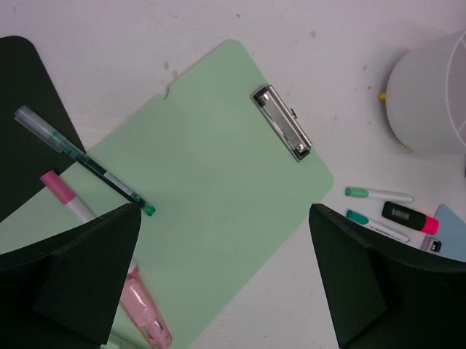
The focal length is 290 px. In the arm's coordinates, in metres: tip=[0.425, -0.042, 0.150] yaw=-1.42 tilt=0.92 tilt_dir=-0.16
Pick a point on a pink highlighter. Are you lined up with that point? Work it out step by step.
Pink highlighter: pixel (138, 298)
Spot straight below the gripper: (173, 191)
Error right in the image ≈ -0.037 m
Error up in the image ≈ -0.102 m
Image right, in the arm's axes = (cos(yaw), sin(yaw)) = (cos(-1.42), sin(-1.42)) = (0.150, -0.989)
Image up, in the arm's axes = (-sin(yaw), cos(yaw)) = (0.989, 0.150)
Move = error right · image right + error up · image up = -0.037 · (0.150, -0.989) + (-0.102) · (0.989, 0.150) = (-0.106, 0.021) m
Goal = tip + move = (0.425, -0.042) + (-0.106, 0.021) = (0.319, -0.021) m
Length of the move = √((-0.106)² + 0.021²) = 0.108 m
Lined up (within 0.02 m)? 0.108 ≥ 0.02, so no
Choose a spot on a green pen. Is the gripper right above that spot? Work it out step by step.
Green pen: pixel (84, 161)
Spot straight below the gripper: (173, 191)
Error right in the image ≈ -0.082 m
Error up in the image ≈ 0.029 m
Image right, in the arm's axes = (cos(yaw), sin(yaw)) = (cos(-1.42), sin(-1.42)) = (0.150, -0.989)
Image up, in the arm's axes = (-sin(yaw), cos(yaw)) = (0.989, 0.150)
Move = error right · image right + error up · image up = -0.082 · (0.150, -0.989) + 0.029 · (0.989, 0.150) = (0.016, 0.085) m
Goal = tip + move = (0.425, -0.042) + (0.016, 0.085) = (0.441, 0.043) m
Length of the move = √(0.016² + 0.085²) = 0.086 m
Lined up (within 0.02 m)? 0.086 ≥ 0.02, so no
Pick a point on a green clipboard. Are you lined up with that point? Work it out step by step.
Green clipboard: pixel (211, 145)
Spot straight below the gripper: (173, 191)
Error right in the image ≈ 0.039 m
Error up in the image ≈ 0.047 m
Image right, in the arm's axes = (cos(yaw), sin(yaw)) = (cos(-1.42), sin(-1.42)) = (0.150, -0.989)
Image up, in the arm's axes = (-sin(yaw), cos(yaw)) = (0.989, 0.150)
Move = error right · image right + error up · image up = 0.039 · (0.150, -0.989) + 0.047 · (0.989, 0.150) = (0.052, -0.032) m
Goal = tip + move = (0.425, -0.042) + (0.052, -0.032) = (0.477, -0.074) m
Length of the move = √(0.052² + (-0.032)²) = 0.061 m
Lined up (within 0.02 m)? 0.061 ≥ 0.02, so no
